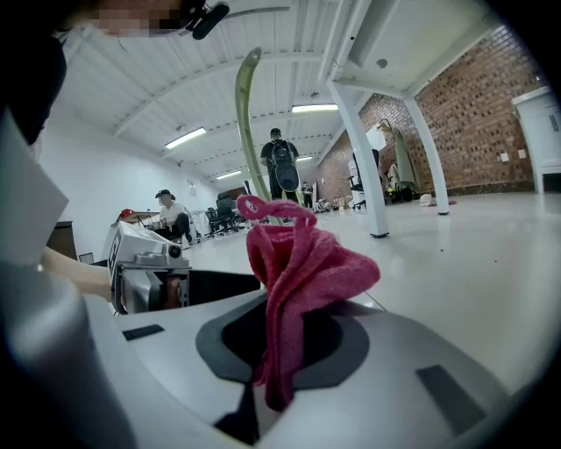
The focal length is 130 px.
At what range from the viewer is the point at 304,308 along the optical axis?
69mm

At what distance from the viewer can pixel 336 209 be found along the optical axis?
412.0 centimetres

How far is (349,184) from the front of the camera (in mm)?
4090

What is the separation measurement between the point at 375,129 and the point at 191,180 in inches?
228.79

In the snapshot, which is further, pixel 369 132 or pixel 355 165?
pixel 355 165

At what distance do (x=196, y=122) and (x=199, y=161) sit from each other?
211.6cm

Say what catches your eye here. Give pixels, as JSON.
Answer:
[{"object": "cloth", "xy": [302, 264]}]

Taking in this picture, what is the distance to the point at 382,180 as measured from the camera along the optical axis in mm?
1972

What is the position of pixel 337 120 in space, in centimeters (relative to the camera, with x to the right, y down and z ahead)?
(173.6, -333.9, 345.6)

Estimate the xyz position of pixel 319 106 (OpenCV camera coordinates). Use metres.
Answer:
(0.804, -2.674, 2.371)

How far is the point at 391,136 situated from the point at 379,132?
235mm

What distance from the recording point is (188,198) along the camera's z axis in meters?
3.989

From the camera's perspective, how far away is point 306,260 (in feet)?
0.232

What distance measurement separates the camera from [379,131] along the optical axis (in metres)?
1.782

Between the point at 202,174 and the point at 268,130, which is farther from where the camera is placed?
the point at 202,174

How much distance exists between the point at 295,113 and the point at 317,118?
82.2cm

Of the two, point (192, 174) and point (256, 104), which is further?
point (192, 174)

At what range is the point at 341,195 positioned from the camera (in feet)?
15.844
